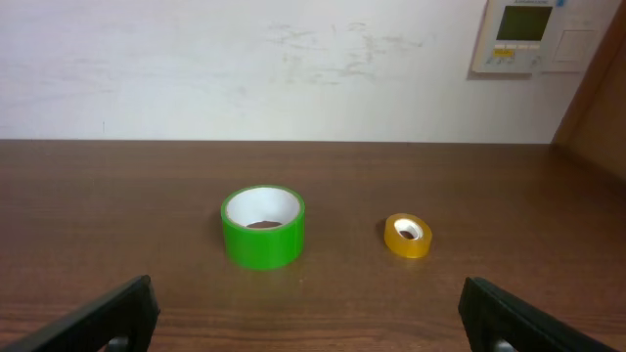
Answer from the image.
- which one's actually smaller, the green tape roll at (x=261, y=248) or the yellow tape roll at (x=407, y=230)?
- the yellow tape roll
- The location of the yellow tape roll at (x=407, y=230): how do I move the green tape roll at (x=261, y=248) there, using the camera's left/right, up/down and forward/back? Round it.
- right 17 centimeters, up 1 centimeter and forward 6 centimeters
